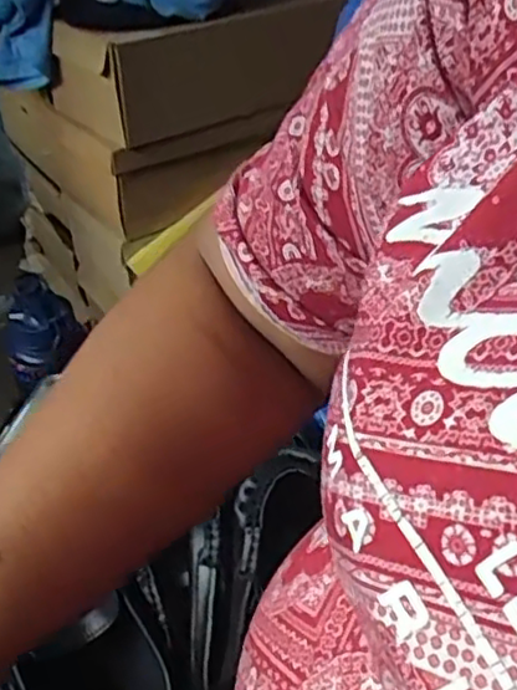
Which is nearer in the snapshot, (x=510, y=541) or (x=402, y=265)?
(x=510, y=541)

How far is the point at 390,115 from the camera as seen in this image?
8.89 inches

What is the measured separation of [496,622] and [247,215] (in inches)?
7.60

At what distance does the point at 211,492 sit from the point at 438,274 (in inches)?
7.14

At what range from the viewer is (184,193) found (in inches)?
35.57

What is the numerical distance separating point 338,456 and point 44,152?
948mm

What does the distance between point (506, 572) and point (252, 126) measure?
0.84 m

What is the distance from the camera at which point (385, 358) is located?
176 mm

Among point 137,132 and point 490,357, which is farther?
point 137,132

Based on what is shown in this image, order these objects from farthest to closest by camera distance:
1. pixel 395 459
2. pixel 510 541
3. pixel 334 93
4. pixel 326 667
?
pixel 334 93, pixel 326 667, pixel 395 459, pixel 510 541

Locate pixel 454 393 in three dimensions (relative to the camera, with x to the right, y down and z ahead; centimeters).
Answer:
(4.0, 1.0, 15.9)

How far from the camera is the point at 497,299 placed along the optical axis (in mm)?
165

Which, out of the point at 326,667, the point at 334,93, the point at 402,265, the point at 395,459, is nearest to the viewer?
the point at 395,459

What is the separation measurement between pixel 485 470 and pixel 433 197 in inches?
2.90

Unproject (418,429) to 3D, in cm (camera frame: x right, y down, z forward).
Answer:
(3.4, 1.8, 16.2)

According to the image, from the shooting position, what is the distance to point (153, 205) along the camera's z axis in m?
0.89

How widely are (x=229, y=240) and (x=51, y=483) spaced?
0.11 m

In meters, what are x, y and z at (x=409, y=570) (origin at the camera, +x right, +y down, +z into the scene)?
(0.031, 0.046, 0.154)

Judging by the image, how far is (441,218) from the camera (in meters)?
0.19

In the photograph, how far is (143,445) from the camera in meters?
0.29

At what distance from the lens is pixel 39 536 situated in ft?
0.90

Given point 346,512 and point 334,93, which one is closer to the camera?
point 346,512

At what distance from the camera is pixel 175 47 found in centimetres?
83.0
